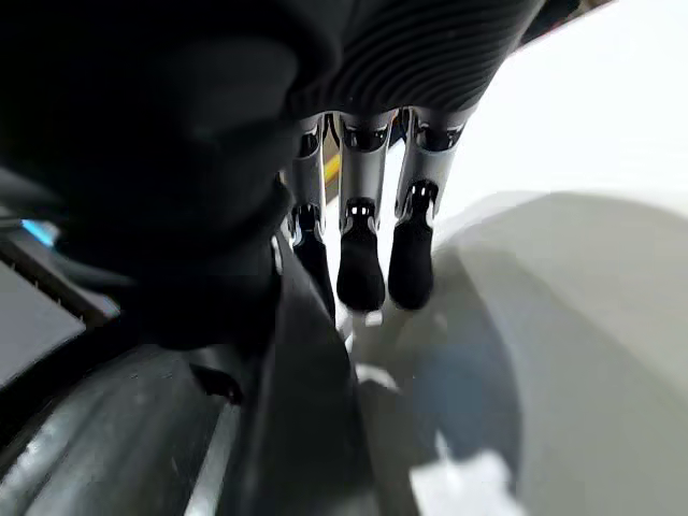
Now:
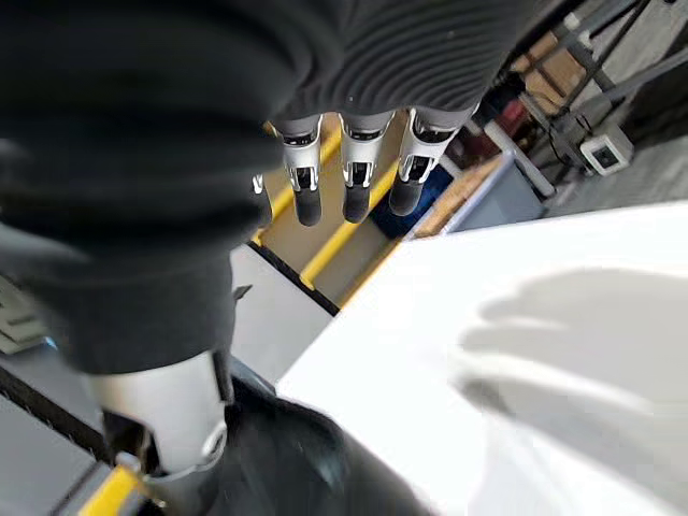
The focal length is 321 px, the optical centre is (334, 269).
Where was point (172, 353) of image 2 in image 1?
on the gripper
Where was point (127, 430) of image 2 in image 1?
on the gripper
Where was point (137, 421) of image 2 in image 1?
moved
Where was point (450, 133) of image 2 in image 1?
on the gripper
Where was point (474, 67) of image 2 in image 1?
on the gripper
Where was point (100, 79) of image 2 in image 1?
on the gripper
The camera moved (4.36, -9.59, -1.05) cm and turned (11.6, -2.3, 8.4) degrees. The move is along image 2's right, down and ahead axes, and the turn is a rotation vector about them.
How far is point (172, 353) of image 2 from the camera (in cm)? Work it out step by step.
Match in image 1: it moves with the camera, so can't triangulate
Estimated depth ≈ 6.0 cm
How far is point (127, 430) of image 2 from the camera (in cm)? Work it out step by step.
Match in image 1: it moves with the camera, so can't triangulate
Estimated depth ≈ 6.5 cm
